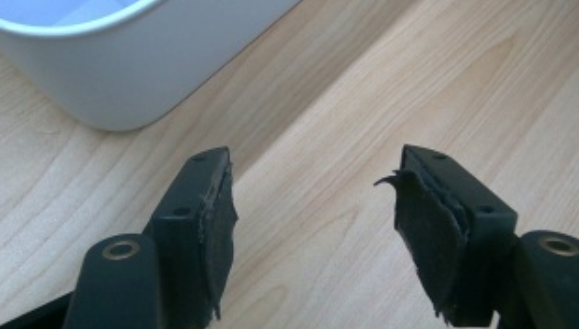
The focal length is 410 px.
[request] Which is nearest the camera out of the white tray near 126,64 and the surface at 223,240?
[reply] the surface at 223,240
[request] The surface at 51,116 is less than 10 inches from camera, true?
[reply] yes
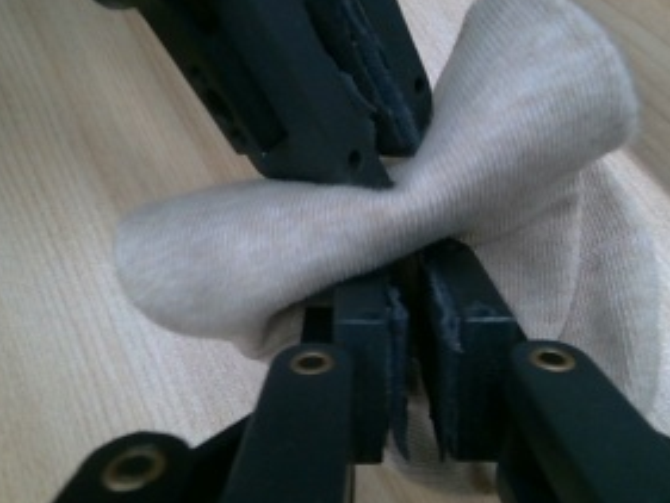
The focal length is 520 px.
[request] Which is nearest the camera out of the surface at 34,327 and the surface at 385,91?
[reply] the surface at 385,91
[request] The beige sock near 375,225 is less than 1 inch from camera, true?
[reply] no
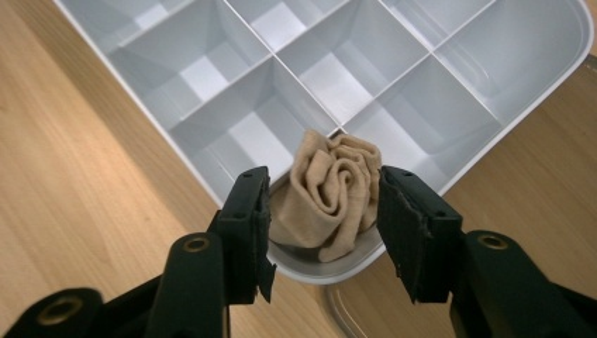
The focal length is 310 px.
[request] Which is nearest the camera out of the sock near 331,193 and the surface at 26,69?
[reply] the sock near 331,193
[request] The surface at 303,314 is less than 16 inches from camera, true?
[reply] yes
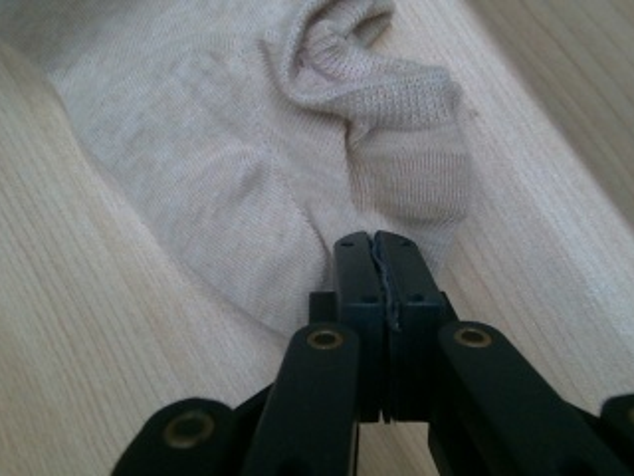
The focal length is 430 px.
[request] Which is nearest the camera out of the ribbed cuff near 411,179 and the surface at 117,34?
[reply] the ribbed cuff near 411,179
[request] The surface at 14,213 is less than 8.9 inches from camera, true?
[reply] yes
